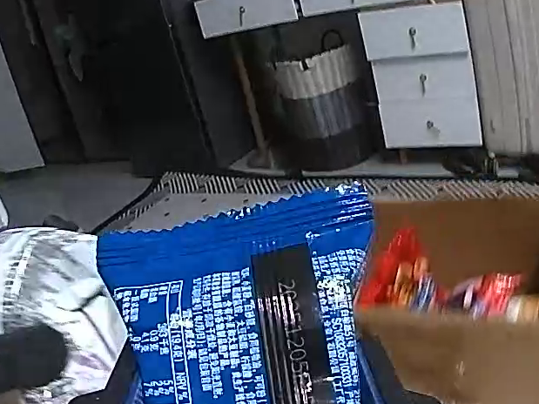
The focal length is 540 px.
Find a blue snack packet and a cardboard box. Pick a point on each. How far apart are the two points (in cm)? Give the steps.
Blue snack packet: pixel (235, 306), depth ~ 10.4 cm
Cardboard box: pixel (521, 372), depth ~ 33.5 cm
Gap across the image ~ 21.6 cm
Depth gap = 33.5 - 10.4 = 23.1 cm
Total distance = sqrt(gap across the image**2 + depth gap**2) = sqrt(21.6**2 + 23.1**2) = 31.6 cm
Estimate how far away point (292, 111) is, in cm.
212.2
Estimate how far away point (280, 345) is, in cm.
10.1
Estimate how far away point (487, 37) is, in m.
1.564
